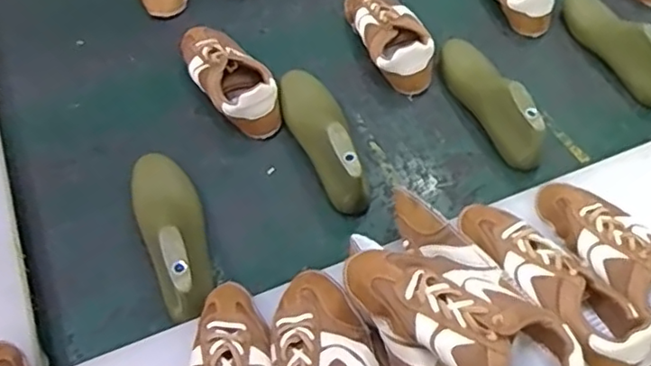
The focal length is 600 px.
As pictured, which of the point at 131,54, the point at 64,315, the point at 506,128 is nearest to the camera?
the point at 64,315

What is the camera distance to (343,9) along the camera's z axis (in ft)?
3.34

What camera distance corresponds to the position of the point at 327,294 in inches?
25.29

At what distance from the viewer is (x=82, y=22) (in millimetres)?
999

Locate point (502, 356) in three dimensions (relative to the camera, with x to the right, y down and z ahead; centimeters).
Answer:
(15.3, 15.0, 52.2)

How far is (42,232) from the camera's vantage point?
30.36 inches

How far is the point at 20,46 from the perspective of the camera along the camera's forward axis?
0.95m

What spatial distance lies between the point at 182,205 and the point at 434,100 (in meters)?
0.41

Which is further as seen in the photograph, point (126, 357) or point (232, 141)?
point (232, 141)

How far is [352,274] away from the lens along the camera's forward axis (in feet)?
1.90

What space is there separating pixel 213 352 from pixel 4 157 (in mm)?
462

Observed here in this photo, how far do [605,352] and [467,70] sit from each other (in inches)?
18.24

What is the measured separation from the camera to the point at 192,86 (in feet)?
2.97

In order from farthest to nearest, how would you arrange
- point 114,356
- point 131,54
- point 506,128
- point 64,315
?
point 131,54 > point 506,128 > point 64,315 > point 114,356

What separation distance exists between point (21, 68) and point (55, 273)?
0.36 meters

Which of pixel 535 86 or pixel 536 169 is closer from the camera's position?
pixel 536 169

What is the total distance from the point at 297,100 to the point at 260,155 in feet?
0.32

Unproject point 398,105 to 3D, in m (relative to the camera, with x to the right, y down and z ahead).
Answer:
(0.110, -0.117, 0.916)

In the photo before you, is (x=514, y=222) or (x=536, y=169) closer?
(x=514, y=222)

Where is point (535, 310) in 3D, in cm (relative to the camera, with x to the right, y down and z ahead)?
(19.2, 11.7, 55.4)

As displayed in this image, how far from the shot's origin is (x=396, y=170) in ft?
2.79

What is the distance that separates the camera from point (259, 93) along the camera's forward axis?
0.82 m

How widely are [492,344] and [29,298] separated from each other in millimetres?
514
